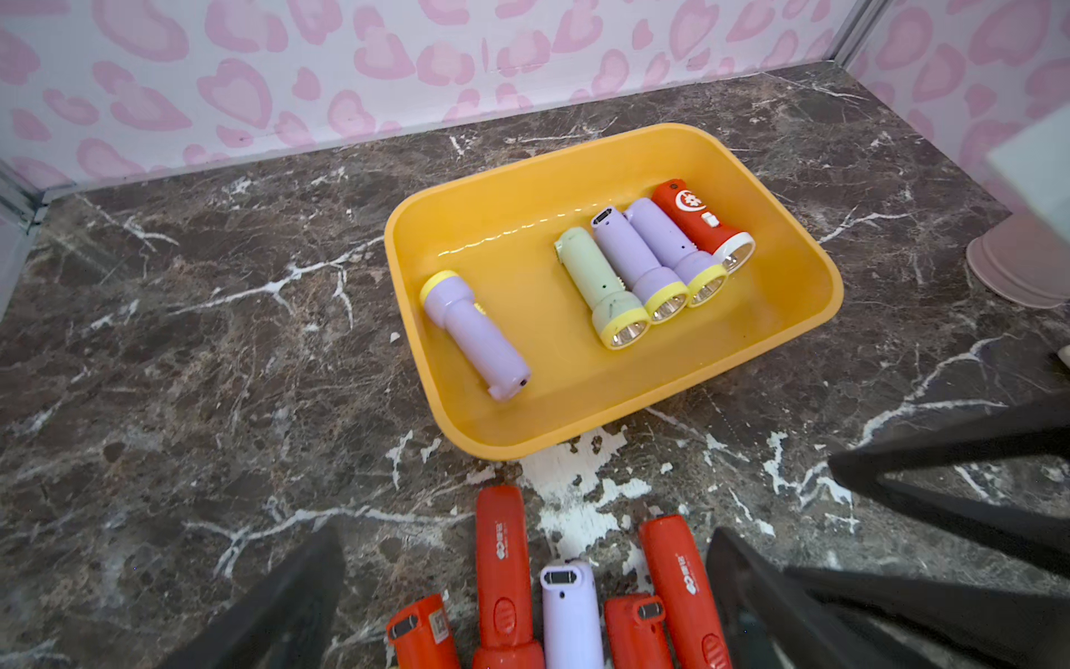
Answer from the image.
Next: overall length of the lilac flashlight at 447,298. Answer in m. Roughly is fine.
0.12m
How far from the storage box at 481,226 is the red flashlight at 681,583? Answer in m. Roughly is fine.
0.33m
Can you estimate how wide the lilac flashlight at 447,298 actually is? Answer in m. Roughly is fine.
0.03m
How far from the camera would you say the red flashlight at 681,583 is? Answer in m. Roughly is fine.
0.24m
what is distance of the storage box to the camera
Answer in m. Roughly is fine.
0.40m
